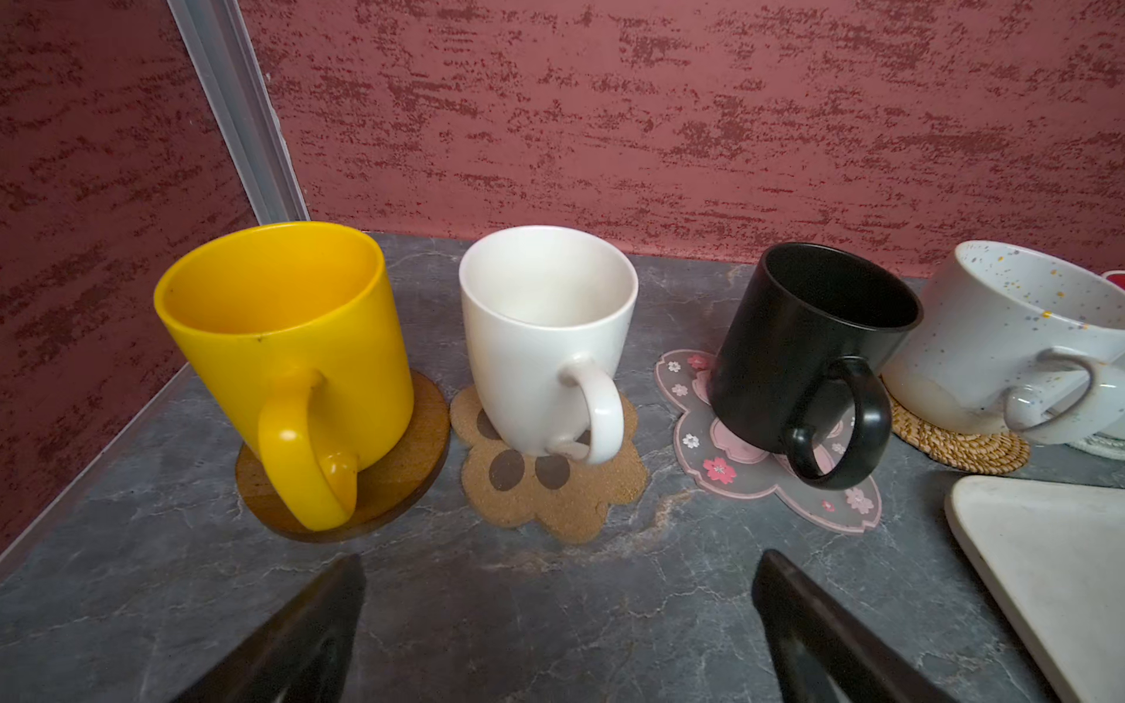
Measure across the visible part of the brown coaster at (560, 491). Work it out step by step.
True size ≈ 10.5 cm
Edge pixels: (465, 461), (647, 472)
Apparent size = √((647 − 465)² + (472 − 461)²) = 182 px
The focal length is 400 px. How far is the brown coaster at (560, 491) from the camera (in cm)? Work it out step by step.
Distance = focal length × true size ÷ apparent size = 400 × 10.5 ÷ 182 = 23.1 cm
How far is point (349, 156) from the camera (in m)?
0.40
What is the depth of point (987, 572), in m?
0.20
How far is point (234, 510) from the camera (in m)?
0.20
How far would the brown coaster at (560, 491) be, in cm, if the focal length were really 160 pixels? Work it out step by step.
Distance = focal length × true size ÷ apparent size = 160 × 10.5 ÷ 182 = 9.2 cm
